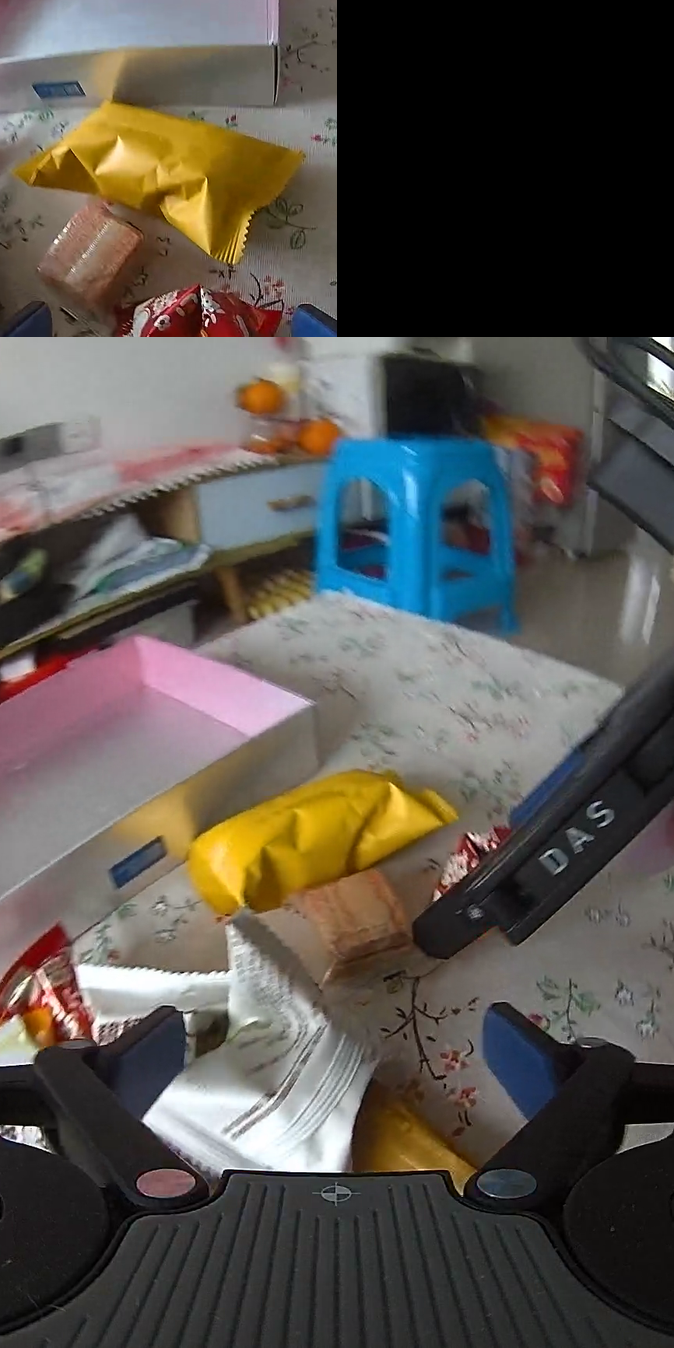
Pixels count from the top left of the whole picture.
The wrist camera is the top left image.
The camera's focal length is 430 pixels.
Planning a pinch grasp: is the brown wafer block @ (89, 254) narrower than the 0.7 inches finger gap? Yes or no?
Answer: No.
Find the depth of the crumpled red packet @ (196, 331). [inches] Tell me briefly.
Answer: 6.1 inches, roughly.
